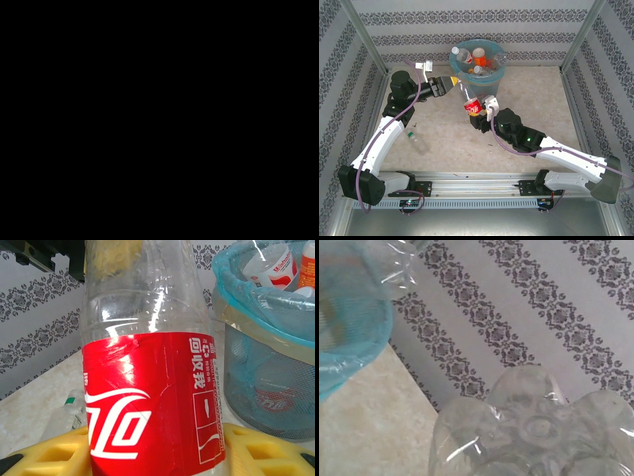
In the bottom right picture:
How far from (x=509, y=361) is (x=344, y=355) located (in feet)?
1.928

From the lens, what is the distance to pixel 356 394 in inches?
26.02

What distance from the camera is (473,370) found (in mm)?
854

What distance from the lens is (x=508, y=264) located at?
79.2 cm

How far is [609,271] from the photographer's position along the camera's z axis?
714 mm

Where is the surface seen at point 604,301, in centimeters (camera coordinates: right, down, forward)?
(25.7, -11.4, 72.5)

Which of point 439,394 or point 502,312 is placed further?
point 439,394

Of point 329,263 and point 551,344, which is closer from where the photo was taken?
point 329,263

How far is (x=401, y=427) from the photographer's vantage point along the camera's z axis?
2.280 feet

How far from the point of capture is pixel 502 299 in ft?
2.648

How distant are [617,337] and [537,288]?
19.4 centimetres

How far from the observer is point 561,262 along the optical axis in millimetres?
748

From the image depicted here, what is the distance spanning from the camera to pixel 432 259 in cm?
86.1

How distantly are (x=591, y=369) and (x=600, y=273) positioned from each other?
0.195m

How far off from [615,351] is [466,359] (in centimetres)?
33.1

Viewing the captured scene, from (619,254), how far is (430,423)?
51.6 centimetres

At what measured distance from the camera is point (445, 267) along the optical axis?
2.789 ft

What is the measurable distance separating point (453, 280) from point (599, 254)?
1.072 ft

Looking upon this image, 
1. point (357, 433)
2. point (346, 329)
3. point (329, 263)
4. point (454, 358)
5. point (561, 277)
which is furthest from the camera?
point (454, 358)

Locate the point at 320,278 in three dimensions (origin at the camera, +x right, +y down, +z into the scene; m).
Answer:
(-0.148, -0.075, 0.342)

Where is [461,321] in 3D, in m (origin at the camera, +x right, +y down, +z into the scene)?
(-0.034, -0.086, 0.851)

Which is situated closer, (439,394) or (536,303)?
(536,303)

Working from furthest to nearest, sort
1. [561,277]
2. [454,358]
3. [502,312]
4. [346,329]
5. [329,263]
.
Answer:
[454,358], [502,312], [561,277], [329,263], [346,329]
